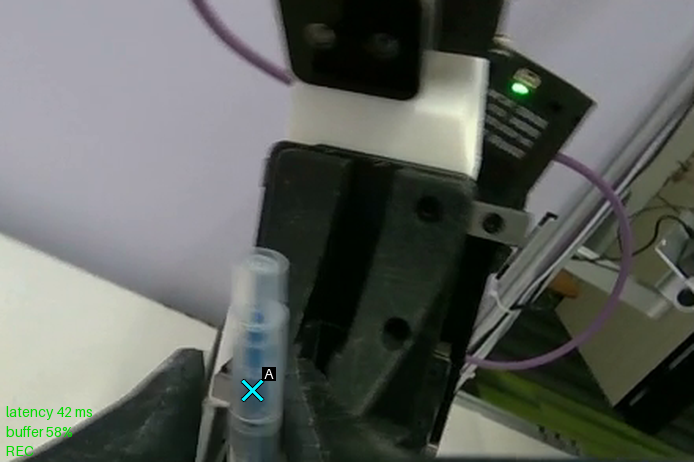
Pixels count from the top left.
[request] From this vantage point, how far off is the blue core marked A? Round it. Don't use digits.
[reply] twelve centimetres
